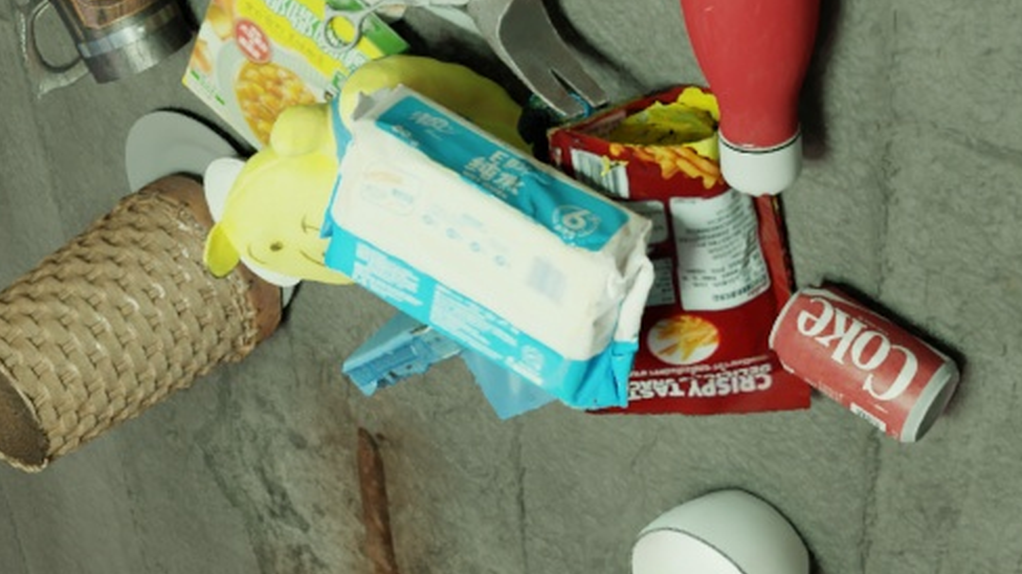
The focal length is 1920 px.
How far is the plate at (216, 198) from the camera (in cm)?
136.2
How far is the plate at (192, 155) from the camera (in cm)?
145.4
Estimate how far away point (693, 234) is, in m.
1.064
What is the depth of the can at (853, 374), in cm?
106.5
